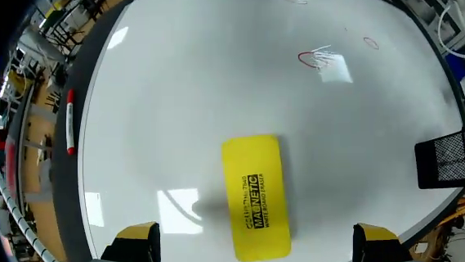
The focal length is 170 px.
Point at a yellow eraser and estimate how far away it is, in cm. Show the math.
Location: (253, 173)
Edge pixels: (228, 201), (284, 194)
Size in the image = √((284 - 228)² + (201 - 194)²) = 56 px
True size ≈ 4.7 cm
Distance from the camera = focal length · true size / size in the image = 170 · 4.7 / 56 = 14.3 cm
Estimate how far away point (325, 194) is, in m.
0.166
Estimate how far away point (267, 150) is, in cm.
14.5
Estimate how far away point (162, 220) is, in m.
0.154
